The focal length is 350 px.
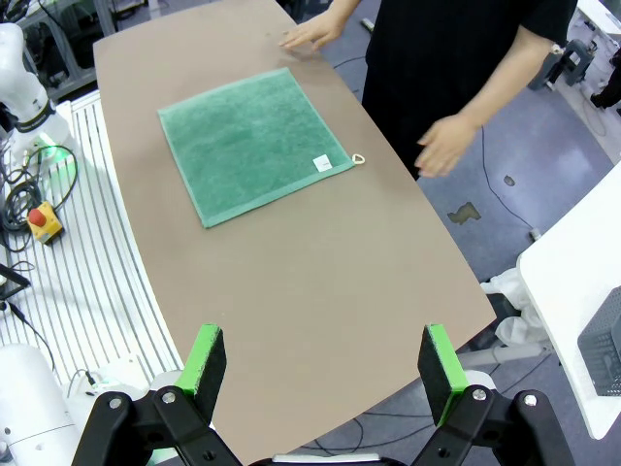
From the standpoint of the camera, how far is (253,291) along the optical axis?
629 mm

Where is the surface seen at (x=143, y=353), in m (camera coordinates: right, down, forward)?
(-0.368, 0.247, 0.682)

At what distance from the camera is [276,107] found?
78.5 cm

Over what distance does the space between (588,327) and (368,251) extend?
2.056 feet

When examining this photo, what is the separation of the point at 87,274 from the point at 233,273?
0.402m

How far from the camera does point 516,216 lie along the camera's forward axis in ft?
6.143

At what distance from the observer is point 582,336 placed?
669 millimetres

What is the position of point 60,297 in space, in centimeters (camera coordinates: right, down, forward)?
(-60.6, 13.7, 69.1)

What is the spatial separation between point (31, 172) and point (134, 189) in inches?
17.12

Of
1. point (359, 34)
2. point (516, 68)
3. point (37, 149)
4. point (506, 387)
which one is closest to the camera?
point (516, 68)

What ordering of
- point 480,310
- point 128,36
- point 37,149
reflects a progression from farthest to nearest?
point 128,36, point 37,149, point 480,310

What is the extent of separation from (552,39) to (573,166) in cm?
230.4

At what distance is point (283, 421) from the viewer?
0.552m

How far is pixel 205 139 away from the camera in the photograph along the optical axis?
0.730 metres

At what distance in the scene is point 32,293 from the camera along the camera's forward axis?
0.679m

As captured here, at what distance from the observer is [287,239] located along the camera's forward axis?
2.213ft

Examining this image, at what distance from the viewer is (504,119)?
7.174 ft

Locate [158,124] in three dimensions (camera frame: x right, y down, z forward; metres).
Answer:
(-0.353, -0.268, 0.731)

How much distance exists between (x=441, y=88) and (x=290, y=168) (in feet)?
1.333

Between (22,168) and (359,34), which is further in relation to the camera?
(359,34)

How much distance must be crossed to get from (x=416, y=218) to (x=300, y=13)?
2.174 metres

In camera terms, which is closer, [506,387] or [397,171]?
[397,171]
